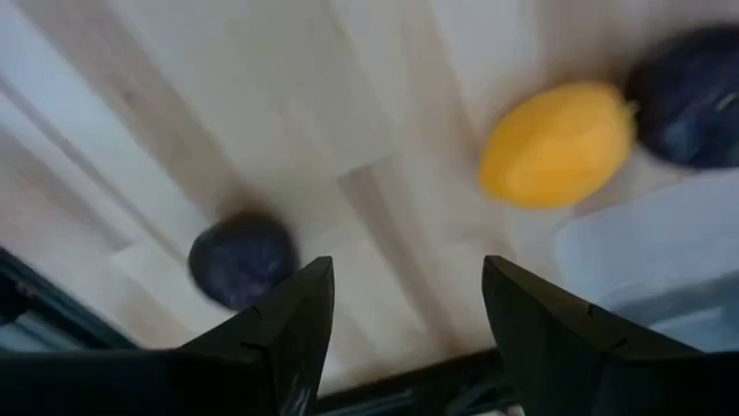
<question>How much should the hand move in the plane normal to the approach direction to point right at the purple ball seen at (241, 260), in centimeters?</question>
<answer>You'd move 8.4 cm left and 4.4 cm down.</answer>
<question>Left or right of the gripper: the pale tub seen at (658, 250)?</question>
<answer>The pale tub seen at (658, 250)? right.</answer>
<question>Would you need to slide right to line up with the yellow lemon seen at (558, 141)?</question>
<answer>Yep.</answer>
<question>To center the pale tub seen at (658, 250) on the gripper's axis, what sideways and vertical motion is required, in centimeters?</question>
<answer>Go 19.5 cm right and 6.5 cm down.</answer>
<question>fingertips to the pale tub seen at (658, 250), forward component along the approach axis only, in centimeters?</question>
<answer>Around 14.5 cm to go.</answer>
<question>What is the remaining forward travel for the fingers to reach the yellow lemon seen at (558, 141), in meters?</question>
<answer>0.077 m in the pointing direction.</answer>
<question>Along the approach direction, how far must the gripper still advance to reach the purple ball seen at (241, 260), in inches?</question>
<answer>Roughly 3.5 in.</answer>
